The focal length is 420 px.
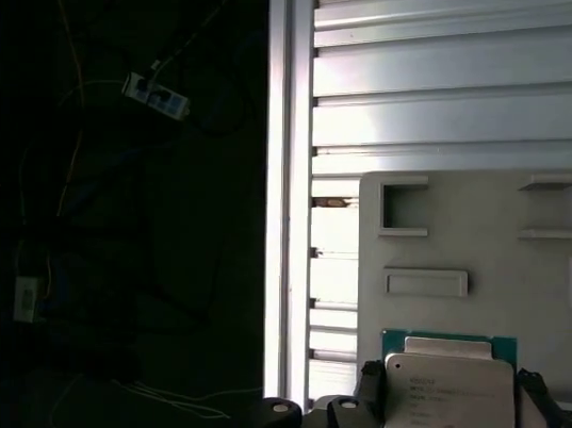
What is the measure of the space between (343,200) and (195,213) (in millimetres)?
894

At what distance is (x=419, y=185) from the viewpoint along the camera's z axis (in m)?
0.28

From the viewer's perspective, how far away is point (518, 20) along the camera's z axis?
29.5 centimetres

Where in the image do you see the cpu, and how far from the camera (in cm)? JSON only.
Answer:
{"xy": [447, 412], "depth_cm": 13.0}

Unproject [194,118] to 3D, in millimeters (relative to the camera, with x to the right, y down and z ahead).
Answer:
(-256, -265, 1185)

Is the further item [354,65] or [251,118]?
[251,118]

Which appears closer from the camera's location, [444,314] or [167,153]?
[444,314]

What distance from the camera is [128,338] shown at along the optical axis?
47.26 inches

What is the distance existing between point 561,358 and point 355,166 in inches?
7.55

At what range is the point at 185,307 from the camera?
1.16 meters

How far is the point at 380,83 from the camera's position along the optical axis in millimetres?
320

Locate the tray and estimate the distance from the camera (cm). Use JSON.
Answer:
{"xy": [483, 239], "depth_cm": 28.9}

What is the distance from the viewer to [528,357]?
0.28 metres

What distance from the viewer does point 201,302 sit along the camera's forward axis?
114.7 centimetres

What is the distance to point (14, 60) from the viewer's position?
4.489 ft

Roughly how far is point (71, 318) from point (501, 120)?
1.30 m

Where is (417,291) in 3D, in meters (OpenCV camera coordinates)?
(0.092, 0.054, 0.295)

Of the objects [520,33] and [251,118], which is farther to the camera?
[251,118]

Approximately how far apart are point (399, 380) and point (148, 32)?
1318mm
